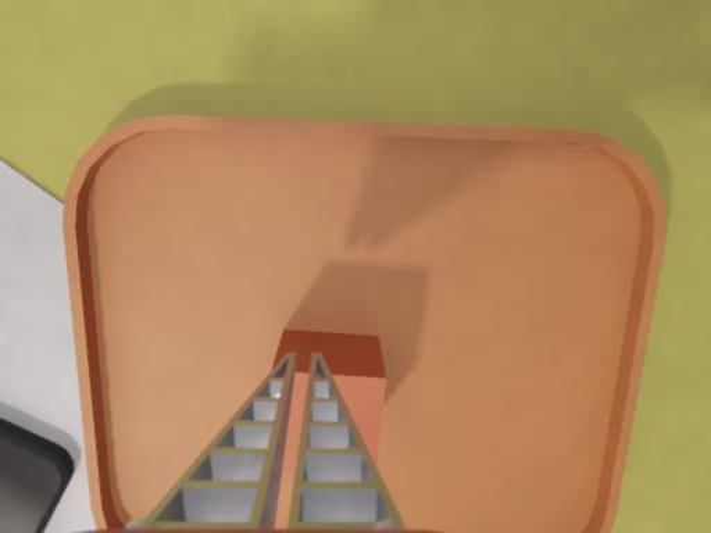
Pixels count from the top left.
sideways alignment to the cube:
0.5 in right
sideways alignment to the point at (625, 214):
3.9 in right
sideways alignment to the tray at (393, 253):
1.0 in right
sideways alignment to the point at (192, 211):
1.4 in left
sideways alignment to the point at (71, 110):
2.8 in left
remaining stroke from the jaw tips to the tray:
1.4 in
